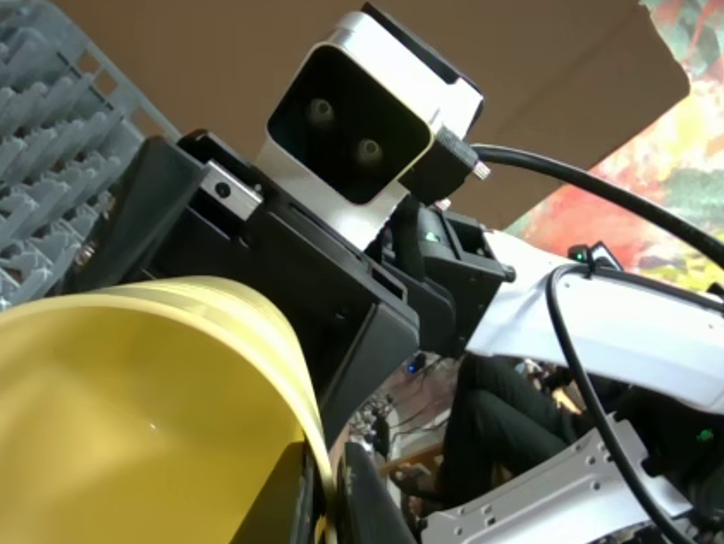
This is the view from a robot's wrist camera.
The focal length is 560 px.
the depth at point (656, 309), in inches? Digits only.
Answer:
12.1
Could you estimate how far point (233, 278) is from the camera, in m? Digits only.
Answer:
0.186
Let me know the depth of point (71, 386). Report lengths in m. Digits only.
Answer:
0.118
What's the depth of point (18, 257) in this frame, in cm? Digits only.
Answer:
48.9
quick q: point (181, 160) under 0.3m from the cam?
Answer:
Yes
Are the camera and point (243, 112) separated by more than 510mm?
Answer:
Yes
